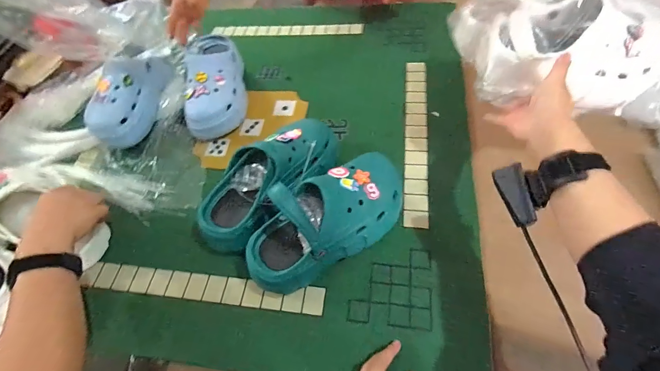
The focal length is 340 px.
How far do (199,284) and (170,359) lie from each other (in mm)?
105

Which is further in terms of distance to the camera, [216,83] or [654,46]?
[216,83]

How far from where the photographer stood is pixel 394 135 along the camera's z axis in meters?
0.636

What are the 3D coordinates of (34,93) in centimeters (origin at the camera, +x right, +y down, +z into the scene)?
(-64.9, -20.1, 74.2)

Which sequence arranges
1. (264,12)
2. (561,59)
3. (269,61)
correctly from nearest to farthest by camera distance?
(561,59) < (269,61) < (264,12)

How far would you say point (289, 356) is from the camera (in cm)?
46.3

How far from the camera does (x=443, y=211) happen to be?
552mm

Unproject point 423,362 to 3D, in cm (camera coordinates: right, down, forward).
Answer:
(12.2, 23.1, 44.2)

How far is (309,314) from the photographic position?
19.08 inches

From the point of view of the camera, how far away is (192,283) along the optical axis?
0.524 metres

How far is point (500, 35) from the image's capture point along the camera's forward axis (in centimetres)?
45.5

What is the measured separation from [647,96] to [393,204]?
380 millimetres

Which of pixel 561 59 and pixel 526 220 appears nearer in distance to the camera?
pixel 526 220

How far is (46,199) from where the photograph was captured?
1.503 ft

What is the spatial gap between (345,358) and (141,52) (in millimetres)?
647

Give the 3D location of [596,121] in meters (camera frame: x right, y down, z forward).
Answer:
(0.488, -0.118, 0.621)

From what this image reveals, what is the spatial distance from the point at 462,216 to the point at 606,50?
28.7 centimetres

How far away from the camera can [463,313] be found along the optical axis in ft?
1.518

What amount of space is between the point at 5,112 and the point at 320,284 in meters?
0.804

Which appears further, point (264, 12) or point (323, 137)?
point (264, 12)

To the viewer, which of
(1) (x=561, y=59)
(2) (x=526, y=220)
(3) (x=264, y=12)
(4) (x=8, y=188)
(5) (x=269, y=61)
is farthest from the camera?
(3) (x=264, y=12)

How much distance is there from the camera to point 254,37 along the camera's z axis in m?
0.830

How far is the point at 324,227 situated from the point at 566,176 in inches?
10.91
